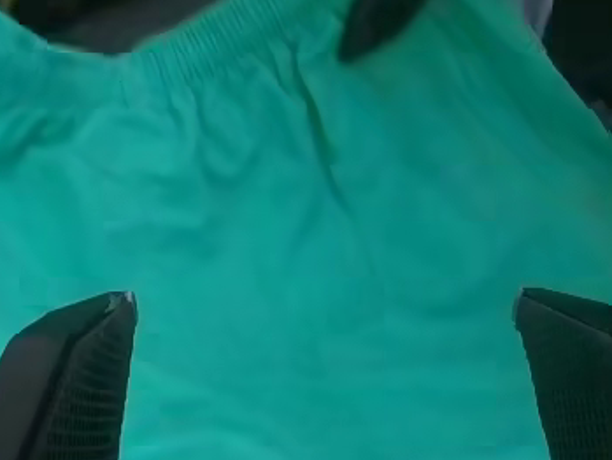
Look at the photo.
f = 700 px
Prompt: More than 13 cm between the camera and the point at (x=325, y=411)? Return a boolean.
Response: true

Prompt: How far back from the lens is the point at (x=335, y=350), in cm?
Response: 31.4 cm

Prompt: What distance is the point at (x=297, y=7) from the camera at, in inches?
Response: 13.2 in

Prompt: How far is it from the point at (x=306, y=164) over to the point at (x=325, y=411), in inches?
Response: 4.7 in

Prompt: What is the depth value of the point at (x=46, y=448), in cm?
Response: 6.5 cm

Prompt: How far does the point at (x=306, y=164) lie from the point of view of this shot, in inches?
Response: 13.4 in

